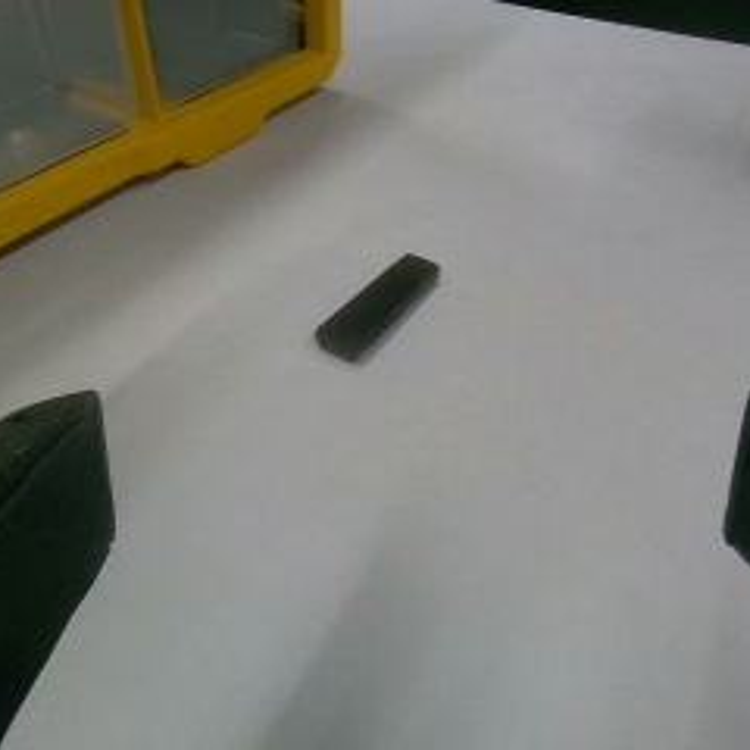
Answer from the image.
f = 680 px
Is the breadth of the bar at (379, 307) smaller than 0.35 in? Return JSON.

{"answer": false}

